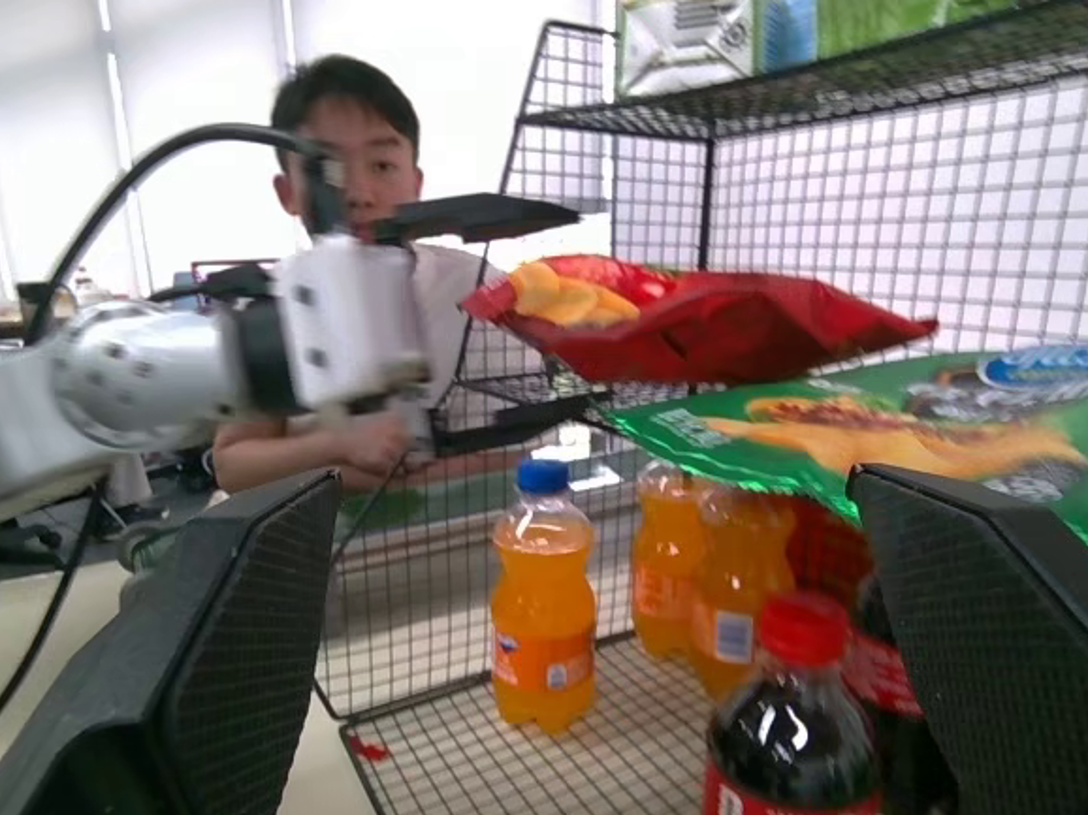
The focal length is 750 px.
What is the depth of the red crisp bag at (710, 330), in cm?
34.6
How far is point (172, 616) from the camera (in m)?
0.063
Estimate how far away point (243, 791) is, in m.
0.068
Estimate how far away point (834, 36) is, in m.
0.292
